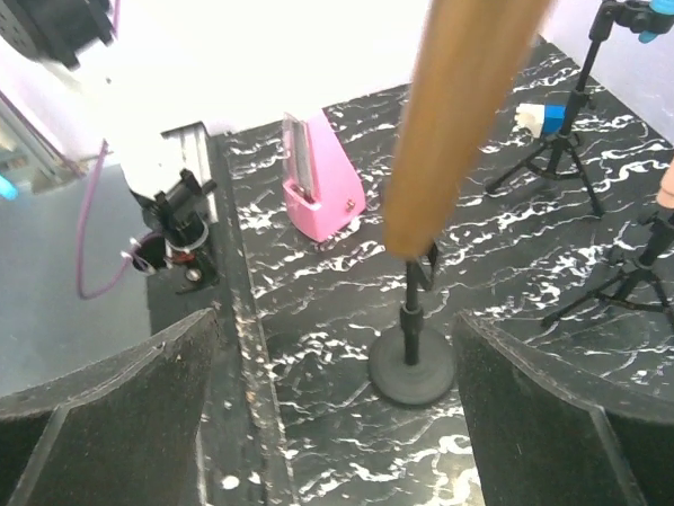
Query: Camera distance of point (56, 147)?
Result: 85.0 centimeters
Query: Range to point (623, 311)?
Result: 54.8 centimeters
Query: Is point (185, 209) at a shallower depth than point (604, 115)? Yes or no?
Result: yes
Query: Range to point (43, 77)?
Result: 76.1 centimeters
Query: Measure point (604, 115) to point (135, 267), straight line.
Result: 83.2 centimeters
